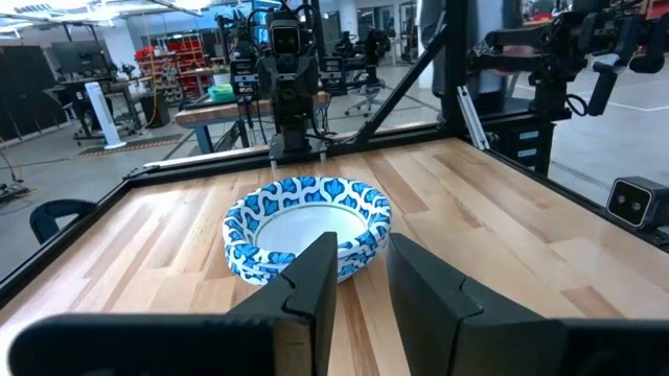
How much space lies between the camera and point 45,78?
15.914ft

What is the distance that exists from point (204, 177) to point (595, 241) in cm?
68.8

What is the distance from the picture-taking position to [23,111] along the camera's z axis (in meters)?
4.724

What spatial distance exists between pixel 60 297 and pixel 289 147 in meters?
0.474

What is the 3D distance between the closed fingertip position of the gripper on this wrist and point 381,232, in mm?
233

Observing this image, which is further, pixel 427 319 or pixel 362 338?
pixel 362 338

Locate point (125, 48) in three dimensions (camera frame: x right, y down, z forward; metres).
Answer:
(-3.018, -2.043, 4.798)

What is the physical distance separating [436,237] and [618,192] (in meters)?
0.214

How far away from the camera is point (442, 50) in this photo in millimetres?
728

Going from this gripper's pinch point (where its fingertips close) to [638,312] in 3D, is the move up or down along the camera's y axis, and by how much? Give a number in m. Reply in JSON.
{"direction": "down", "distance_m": 0.085}

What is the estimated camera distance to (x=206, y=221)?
536mm

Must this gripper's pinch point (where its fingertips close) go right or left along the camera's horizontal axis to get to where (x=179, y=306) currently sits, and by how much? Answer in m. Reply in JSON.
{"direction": "left", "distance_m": 0.178}

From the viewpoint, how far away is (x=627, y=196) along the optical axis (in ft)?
1.248

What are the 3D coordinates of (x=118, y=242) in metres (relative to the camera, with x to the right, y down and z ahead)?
(-0.329, 0.078, 0.507)

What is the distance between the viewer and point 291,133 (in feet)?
2.430

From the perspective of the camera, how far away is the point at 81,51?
15.215 ft

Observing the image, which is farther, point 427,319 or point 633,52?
point 633,52

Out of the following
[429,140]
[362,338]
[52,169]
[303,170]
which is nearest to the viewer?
[362,338]

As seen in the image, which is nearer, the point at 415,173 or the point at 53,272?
the point at 53,272

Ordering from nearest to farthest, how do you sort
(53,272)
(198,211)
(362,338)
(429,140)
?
(362,338)
(53,272)
(198,211)
(429,140)

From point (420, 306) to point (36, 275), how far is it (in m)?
0.567

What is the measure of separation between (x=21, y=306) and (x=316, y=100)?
63.5cm

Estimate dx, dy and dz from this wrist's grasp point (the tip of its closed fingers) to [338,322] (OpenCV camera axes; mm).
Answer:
(-9, 103, 205)

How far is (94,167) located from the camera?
4073 mm

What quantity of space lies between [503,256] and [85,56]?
5994 millimetres

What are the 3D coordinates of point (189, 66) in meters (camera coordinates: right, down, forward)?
(-2.195, -1.865, 5.024)

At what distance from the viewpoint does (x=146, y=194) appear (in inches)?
26.59
